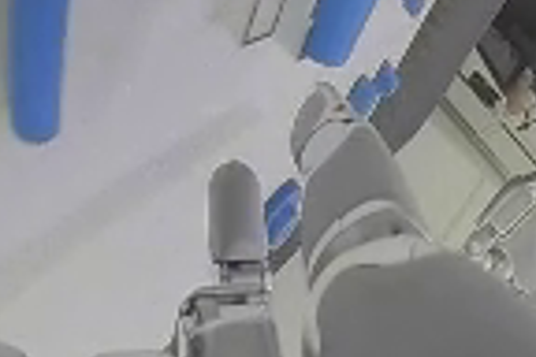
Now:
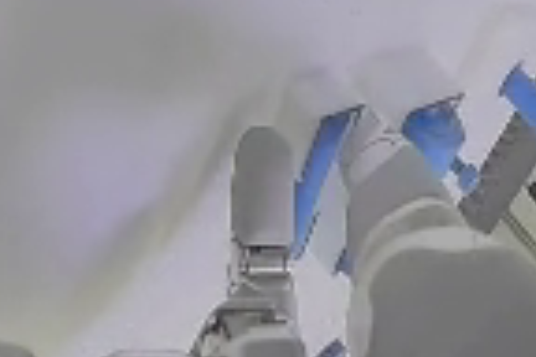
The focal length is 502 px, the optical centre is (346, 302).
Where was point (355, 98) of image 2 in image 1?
out of view
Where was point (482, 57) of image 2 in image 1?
out of view
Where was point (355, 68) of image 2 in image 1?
out of view
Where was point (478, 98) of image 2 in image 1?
out of view
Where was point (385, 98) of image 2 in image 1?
out of view
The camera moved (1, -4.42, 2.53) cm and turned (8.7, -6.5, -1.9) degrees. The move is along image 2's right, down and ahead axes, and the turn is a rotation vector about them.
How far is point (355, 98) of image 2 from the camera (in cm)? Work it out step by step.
Same point in image 1: out of view, so can't triangulate
Estimated depth ~ 13.6 cm
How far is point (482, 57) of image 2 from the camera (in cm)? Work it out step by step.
Same point in image 1: out of view, so can't triangulate
Estimated depth ~ 21.6 cm
